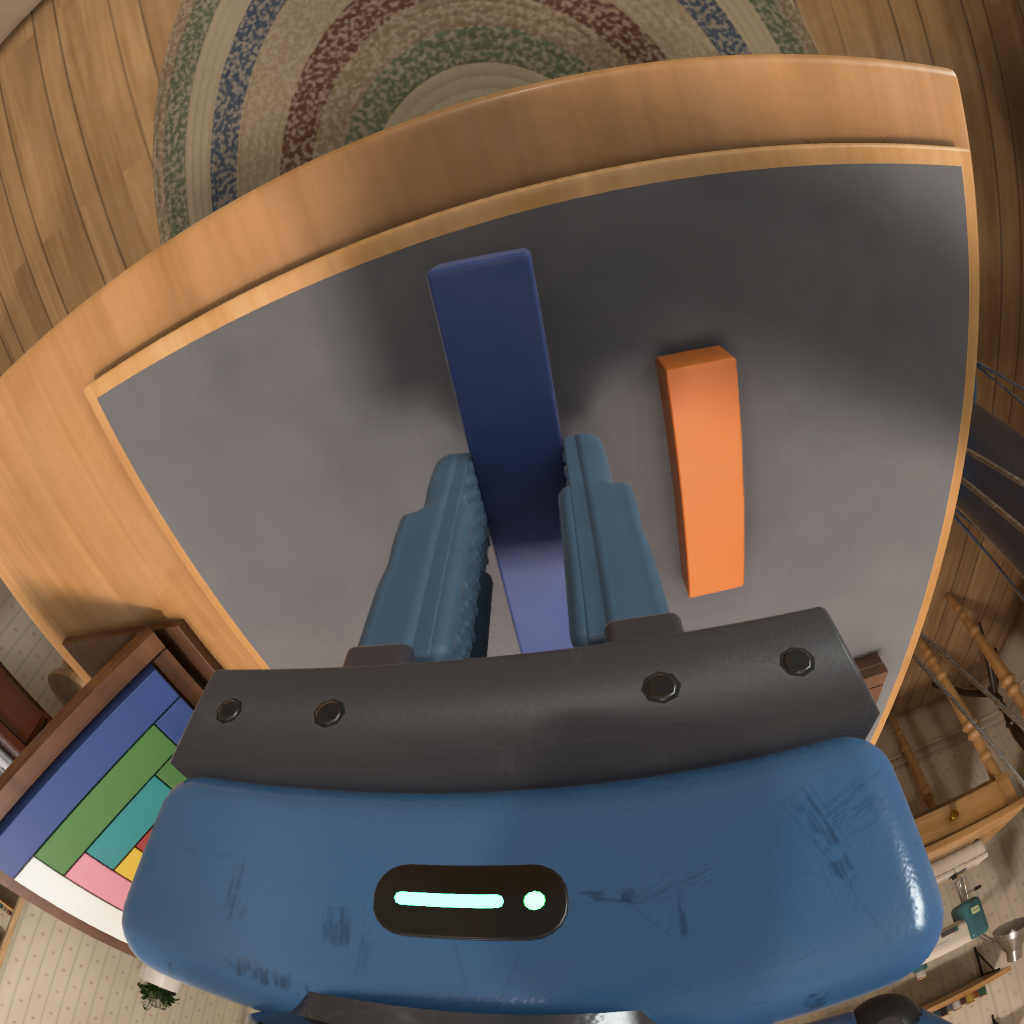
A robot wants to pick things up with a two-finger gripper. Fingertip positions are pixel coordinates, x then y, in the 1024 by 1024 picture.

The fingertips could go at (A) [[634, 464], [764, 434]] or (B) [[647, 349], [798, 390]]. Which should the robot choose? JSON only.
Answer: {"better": "A", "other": "off_balance"}

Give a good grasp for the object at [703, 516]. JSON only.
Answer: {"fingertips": [[644, 489], [758, 465]]}

